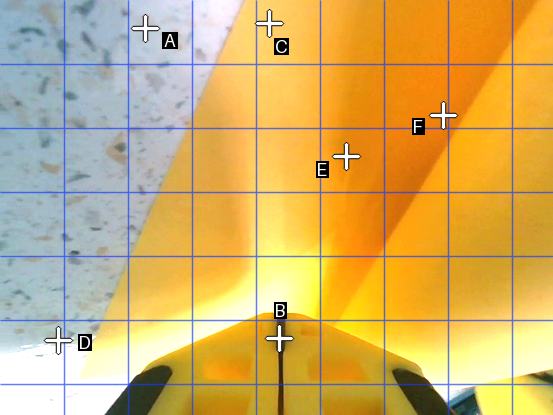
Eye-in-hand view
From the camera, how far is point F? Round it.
11 cm
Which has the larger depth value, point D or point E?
point E
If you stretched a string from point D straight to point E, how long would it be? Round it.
9 cm
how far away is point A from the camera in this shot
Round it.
6 cm
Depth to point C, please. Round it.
7 cm
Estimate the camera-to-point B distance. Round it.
7 cm
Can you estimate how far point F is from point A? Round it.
9 cm
